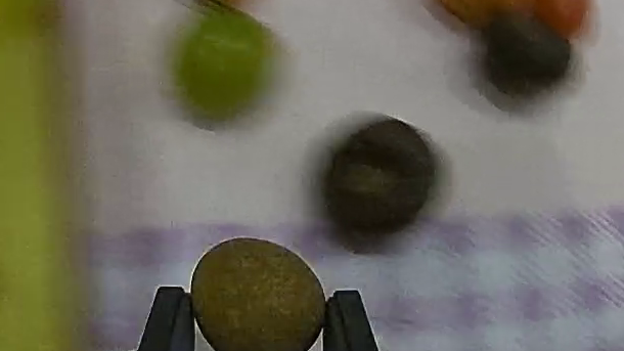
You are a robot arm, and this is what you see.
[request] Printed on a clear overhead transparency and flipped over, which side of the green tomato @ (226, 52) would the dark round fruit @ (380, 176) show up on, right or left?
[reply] left
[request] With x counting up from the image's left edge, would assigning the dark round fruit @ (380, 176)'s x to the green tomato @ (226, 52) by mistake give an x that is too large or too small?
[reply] too large
